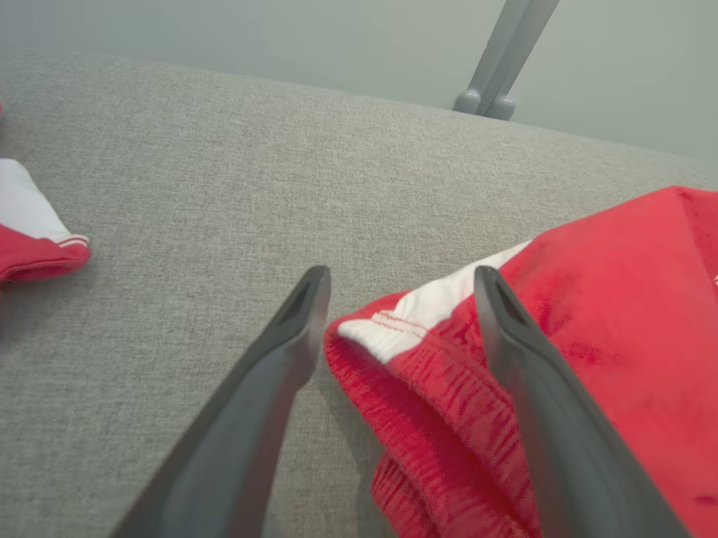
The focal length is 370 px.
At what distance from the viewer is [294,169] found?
8.30 inches

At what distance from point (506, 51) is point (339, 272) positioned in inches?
20.97

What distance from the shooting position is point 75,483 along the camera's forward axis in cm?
12.0

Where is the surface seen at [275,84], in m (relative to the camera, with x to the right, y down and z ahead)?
(-0.061, -0.137, 0.271)

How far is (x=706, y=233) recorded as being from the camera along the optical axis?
176 mm

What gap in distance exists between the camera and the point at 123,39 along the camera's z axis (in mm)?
495

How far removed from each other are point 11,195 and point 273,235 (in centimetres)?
10.8

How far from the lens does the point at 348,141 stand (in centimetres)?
23.9

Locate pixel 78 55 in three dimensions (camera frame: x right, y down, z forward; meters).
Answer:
(-0.189, -0.144, 0.249)

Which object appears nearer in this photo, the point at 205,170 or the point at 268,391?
the point at 268,391

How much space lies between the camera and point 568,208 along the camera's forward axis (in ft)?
0.788

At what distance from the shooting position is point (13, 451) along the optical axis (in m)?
0.121

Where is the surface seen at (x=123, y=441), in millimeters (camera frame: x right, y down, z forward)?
(-78, 58, 128)

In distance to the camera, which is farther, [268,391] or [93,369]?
[93,369]

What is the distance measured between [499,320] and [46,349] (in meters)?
0.157

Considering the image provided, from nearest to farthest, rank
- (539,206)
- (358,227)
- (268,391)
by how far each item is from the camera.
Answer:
1. (268,391)
2. (358,227)
3. (539,206)

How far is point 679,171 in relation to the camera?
0.330m

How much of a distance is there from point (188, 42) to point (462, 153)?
454 millimetres

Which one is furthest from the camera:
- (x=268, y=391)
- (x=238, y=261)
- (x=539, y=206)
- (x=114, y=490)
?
(x=539, y=206)

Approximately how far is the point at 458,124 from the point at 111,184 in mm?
245

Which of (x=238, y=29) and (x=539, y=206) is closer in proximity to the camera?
(x=539, y=206)

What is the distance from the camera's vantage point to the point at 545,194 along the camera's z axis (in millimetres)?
245

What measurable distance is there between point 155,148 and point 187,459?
0.191 metres
